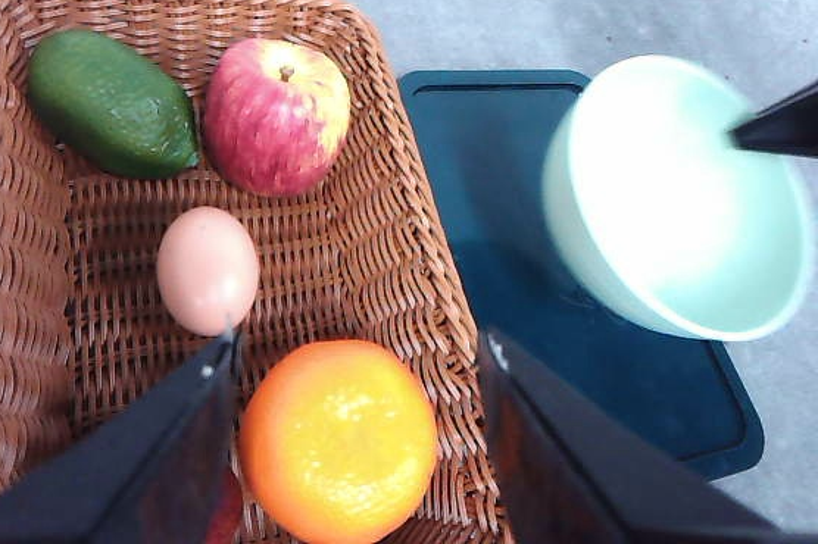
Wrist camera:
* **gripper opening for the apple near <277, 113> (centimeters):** 6.6
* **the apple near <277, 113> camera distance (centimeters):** 29.8
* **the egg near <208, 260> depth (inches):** 11.2
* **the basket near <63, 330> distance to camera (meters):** 0.287
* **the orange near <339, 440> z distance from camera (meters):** 0.246
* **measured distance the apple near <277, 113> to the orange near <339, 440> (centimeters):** 14.0
